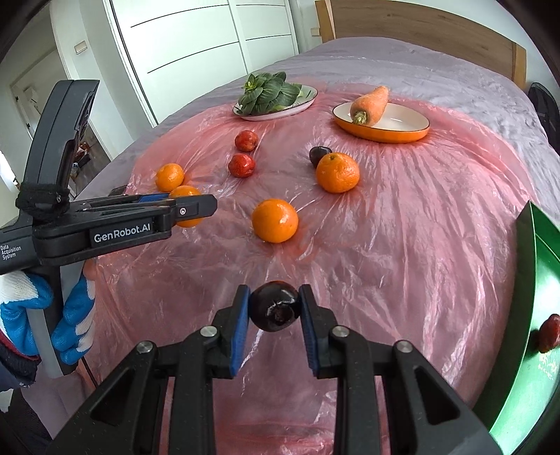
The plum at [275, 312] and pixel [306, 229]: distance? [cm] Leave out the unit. 10.0
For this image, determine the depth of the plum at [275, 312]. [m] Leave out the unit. 0.106
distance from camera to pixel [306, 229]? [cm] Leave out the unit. 19.0
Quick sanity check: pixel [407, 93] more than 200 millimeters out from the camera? yes
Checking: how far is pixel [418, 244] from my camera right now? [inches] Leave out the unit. 5.7
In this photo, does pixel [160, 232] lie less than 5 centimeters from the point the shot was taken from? no
